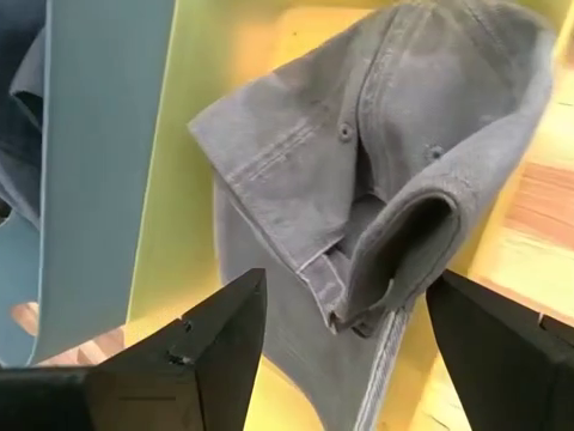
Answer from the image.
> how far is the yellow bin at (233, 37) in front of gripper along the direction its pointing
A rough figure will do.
0.16 m.
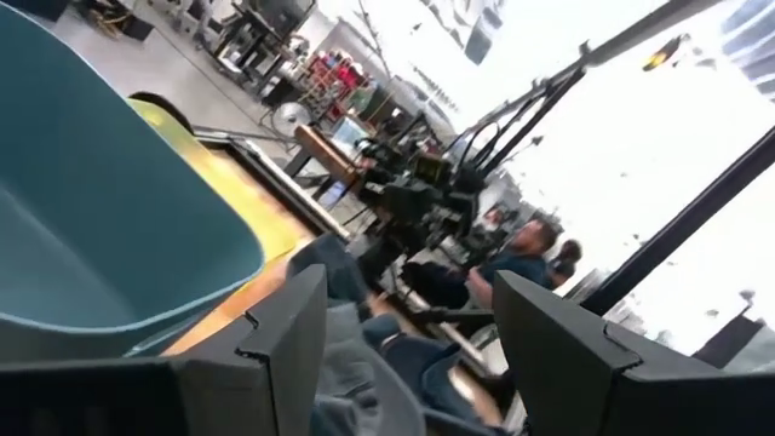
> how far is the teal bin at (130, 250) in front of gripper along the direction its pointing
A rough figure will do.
0.20 m.
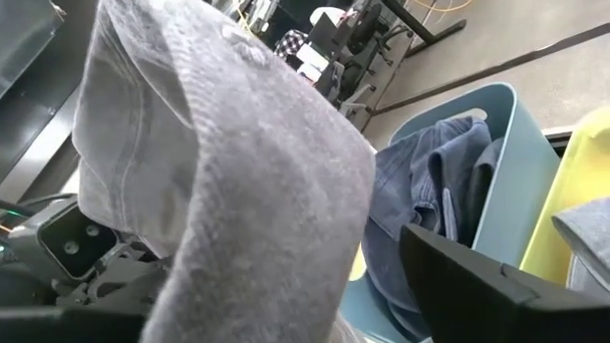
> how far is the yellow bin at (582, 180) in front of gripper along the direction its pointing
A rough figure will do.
0.17 m.
